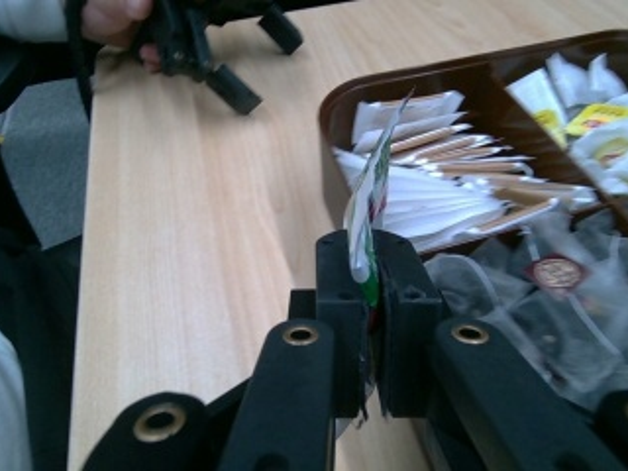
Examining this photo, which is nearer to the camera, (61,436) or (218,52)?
(61,436)

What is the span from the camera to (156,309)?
241 mm

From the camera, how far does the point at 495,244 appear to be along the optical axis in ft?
0.641

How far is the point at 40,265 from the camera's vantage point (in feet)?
1.100

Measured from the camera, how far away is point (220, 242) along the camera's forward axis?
0.878 feet

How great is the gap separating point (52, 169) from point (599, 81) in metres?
1.348

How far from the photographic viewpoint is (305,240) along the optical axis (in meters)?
0.266

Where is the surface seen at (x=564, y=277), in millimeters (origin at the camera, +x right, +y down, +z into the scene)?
(104, 18, 173)

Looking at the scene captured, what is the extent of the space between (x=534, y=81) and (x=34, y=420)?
1.190 ft

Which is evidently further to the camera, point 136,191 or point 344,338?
point 136,191

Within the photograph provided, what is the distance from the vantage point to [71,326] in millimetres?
297

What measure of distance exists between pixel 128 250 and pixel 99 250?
0.019m

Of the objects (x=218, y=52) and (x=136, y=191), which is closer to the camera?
(x=136, y=191)

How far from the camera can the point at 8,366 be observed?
247 millimetres

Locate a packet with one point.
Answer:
(371, 197)

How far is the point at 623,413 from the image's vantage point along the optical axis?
0.053m

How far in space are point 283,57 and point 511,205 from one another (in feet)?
0.890

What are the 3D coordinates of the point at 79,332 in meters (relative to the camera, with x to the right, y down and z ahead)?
(-0.127, 0.053, 0.234)
